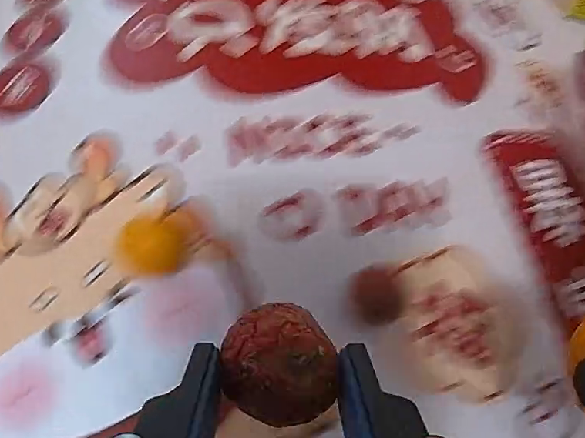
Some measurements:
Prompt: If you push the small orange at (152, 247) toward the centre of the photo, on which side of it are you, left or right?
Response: left

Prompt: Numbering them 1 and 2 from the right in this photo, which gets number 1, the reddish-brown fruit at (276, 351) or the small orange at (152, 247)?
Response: the reddish-brown fruit

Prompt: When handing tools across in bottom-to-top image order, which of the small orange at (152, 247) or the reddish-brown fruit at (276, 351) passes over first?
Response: the reddish-brown fruit

